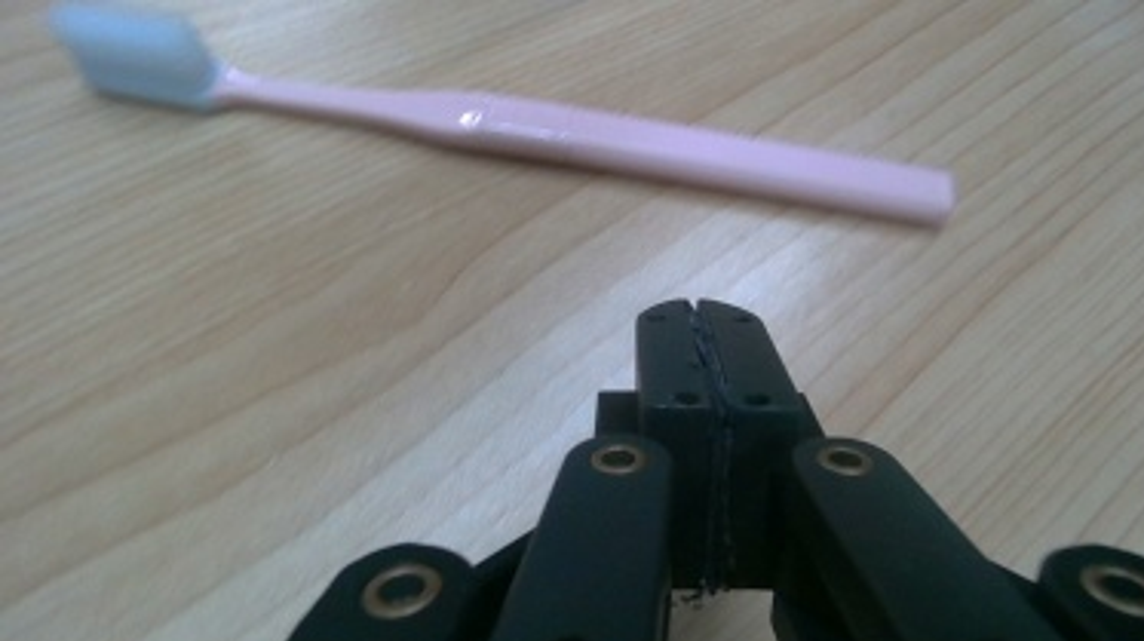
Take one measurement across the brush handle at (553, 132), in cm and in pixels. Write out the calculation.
Real span ≈ 16.4 cm
Endpoints: (224, 77), (953, 199)
Apparent span = sqrt((953 - 224)^2 + (199 - 77)^2) = 739 px
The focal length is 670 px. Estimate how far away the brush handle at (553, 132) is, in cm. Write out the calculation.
Depth = focal length * real span / apparent span = 670 * 16.4 / 739 = 14.9 cm
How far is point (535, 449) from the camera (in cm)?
12.2
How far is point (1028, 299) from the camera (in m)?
0.148
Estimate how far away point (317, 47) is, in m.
0.152
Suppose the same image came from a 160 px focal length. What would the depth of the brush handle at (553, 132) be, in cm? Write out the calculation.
Depth = focal length * real span / apparent span = 160 * 16.4 / 739 = 3.6 cm
